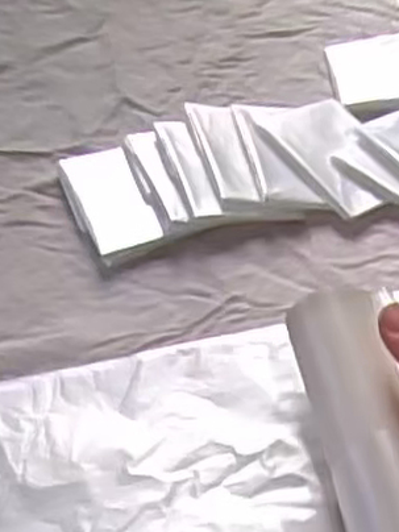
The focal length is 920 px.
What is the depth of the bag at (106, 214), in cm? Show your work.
Endpoints: (83, 154), (136, 257)
Physical size ≈ 6.3 cm
Apparent size = √((136 − 83)² + (257 − 154)²) = 116 px
Depth = focal length × physical size / apparent size = 920 × 6.3 / 116 = 50.0 cm
